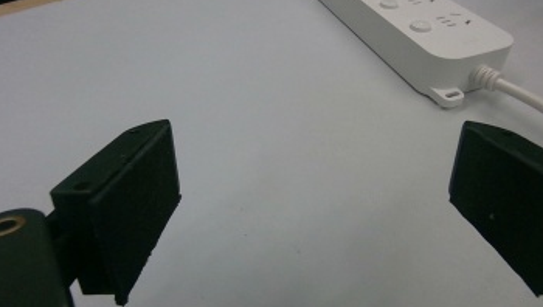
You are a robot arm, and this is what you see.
Q: Which of the two, point (199, 217) or the strip at (415, 25), is further from the camera?
A: The strip at (415, 25)
Q: Point (199, 217) and the strip at (415, 25): distance?
A: 20.2 centimetres
Q: Along the viewing direction, how far away is point (418, 81)?
A: 23.7 centimetres
Q: How far into the scene is point (191, 30), counting from the camera?
A: 33.4 centimetres
